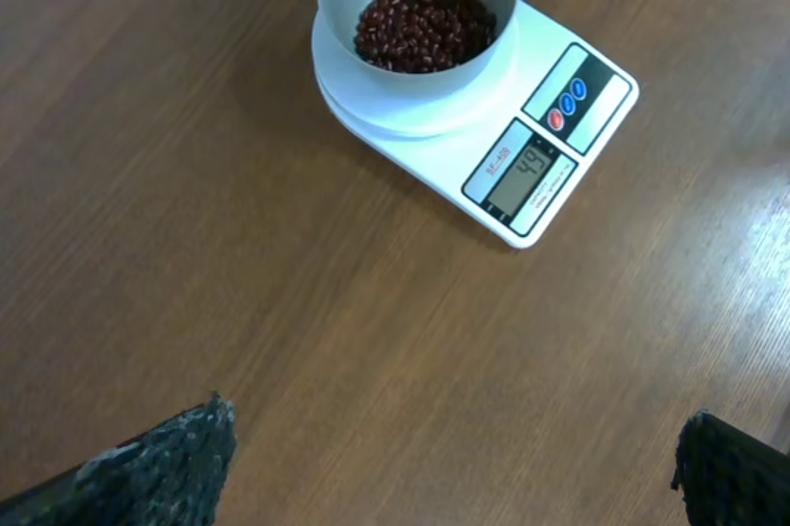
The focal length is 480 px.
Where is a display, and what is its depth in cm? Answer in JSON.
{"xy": [526, 171], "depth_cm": 33.0}
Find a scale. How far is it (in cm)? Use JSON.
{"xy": [500, 142], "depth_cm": 33.0}
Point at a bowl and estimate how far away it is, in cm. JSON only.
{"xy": [435, 83], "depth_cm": 28.2}
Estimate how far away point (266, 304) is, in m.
0.332
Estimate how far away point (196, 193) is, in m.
0.348
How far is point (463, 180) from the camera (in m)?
0.325
